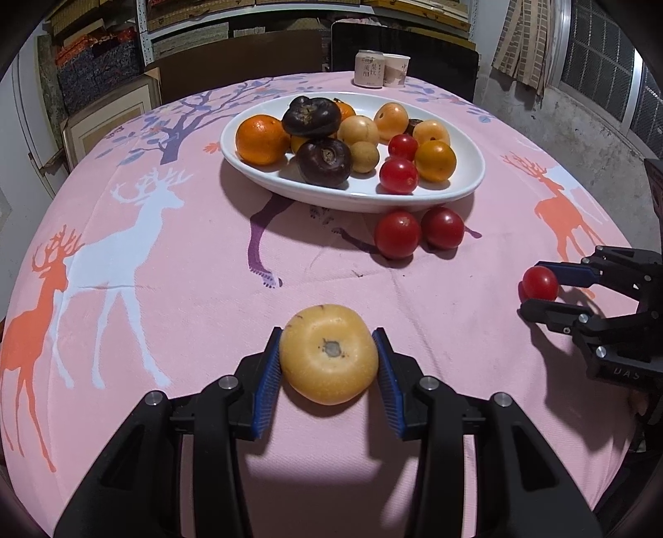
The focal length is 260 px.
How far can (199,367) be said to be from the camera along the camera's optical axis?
0.372ft

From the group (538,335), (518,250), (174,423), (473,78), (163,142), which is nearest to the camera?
(174,423)

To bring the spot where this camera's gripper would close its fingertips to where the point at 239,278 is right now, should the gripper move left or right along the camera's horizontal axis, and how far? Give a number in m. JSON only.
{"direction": "left", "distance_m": 0.054}

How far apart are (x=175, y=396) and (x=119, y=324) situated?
0.065 m

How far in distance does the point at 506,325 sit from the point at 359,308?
0.100 meters

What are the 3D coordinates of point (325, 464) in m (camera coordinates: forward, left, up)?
(0.090, 0.001, -0.086)

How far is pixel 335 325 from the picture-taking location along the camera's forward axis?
0.104 metres

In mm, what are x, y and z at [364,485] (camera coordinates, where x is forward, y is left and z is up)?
(84, -17, -95)

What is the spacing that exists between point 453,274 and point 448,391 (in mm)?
104

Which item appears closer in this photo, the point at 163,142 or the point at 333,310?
the point at 333,310

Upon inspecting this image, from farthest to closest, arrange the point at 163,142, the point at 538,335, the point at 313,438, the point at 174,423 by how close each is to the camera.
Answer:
the point at 163,142
the point at 538,335
the point at 313,438
the point at 174,423

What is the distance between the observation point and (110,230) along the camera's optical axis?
6.59 inches

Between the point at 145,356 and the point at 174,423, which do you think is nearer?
the point at 174,423

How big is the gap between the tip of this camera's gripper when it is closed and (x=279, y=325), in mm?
27

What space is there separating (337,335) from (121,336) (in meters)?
0.133

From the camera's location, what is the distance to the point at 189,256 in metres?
0.157

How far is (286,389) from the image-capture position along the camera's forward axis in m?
0.112

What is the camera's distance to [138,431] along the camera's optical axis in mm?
48

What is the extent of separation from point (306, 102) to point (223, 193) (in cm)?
10.3

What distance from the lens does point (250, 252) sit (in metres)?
0.162

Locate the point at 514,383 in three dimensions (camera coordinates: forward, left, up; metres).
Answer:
(0.110, -0.110, -0.065)

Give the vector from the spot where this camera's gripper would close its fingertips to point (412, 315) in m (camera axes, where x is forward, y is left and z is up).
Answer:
(0.007, -0.048, 0.011)

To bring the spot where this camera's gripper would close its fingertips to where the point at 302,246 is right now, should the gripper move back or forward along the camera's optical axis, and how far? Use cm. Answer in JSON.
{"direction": "forward", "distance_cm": 3.6}

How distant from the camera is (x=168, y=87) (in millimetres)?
804

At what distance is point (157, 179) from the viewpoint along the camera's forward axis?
21.5 cm

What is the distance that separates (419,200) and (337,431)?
0.133 m
